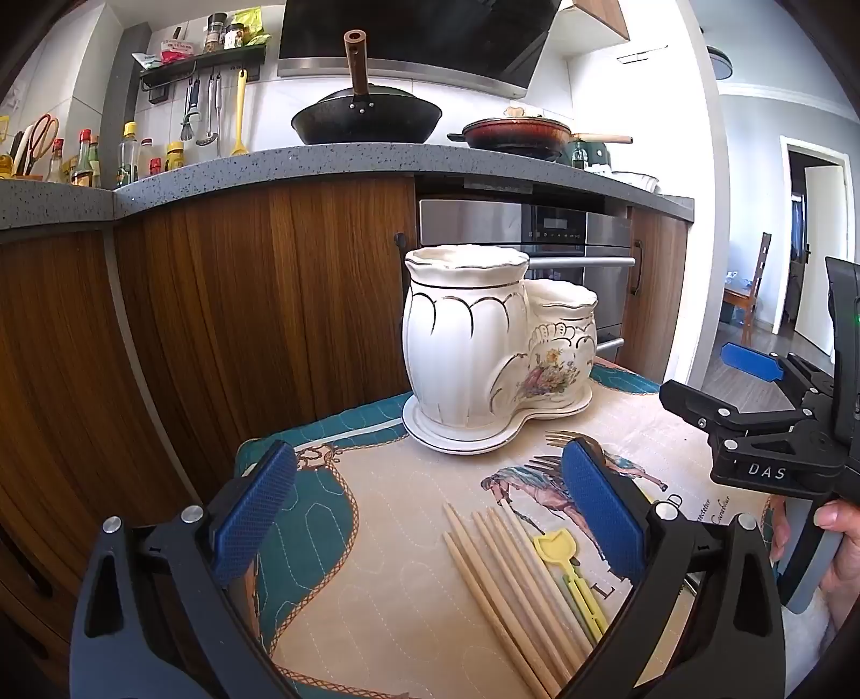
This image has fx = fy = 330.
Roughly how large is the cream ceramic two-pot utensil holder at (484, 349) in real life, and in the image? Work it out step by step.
Actual size ≈ 14.8 cm
Opposite edges: (503, 247), (503, 444)
Size in the image = 444 − 247 = 197 px
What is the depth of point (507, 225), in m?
0.542
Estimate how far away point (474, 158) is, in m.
0.443
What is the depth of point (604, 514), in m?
0.076
